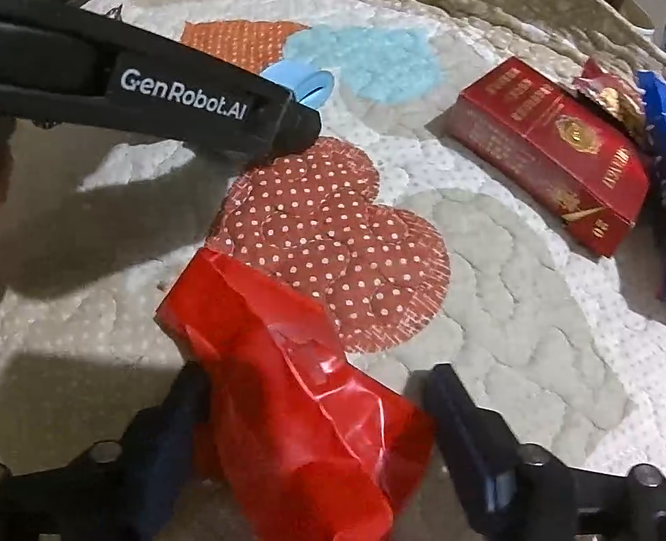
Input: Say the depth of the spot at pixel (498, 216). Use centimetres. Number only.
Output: 15.7
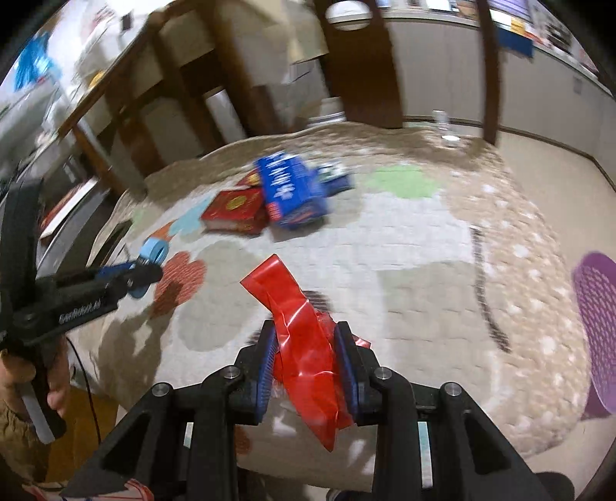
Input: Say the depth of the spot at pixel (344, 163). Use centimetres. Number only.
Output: 31.4
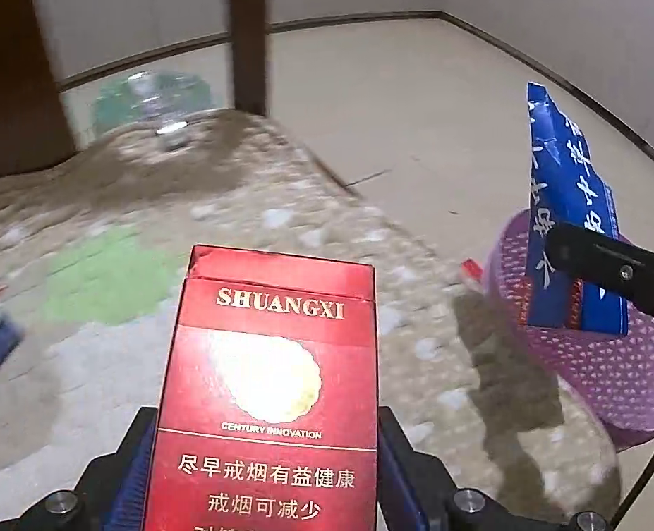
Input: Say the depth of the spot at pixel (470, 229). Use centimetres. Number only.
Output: 94.9
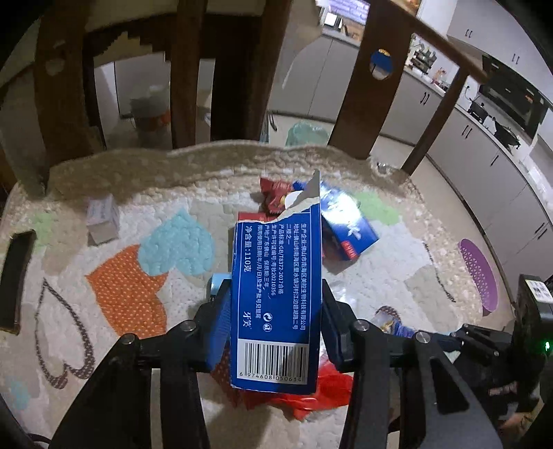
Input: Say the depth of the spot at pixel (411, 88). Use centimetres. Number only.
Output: 129.6
